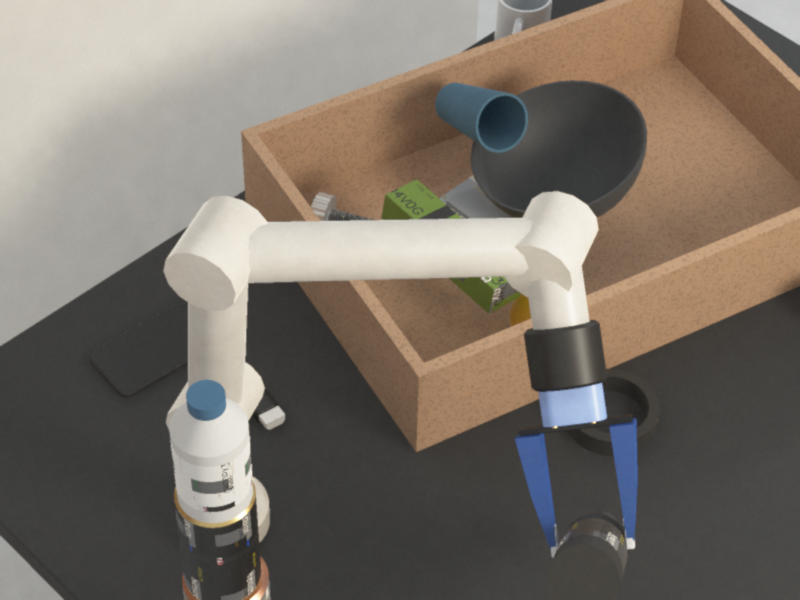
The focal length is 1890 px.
hey which is further back, the surface at <211, 214> or the cup seen at <483, 115> cup seen at <483, 115>
Tell me how far it is between the bowl seen at <567, 149> and the cup seen at <483, 115>. (in feet) Just the number. 0.4
Report the depth value at the bottle seen at <211, 454>. (in feet) Just the number. 4.7
